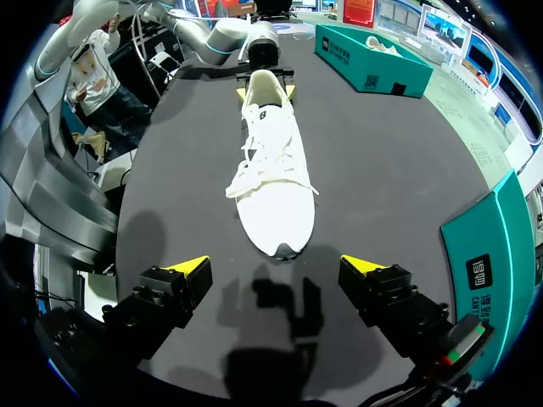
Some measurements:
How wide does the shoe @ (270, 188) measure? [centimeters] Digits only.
9.3

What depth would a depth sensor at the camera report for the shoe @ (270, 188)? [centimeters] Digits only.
20.8

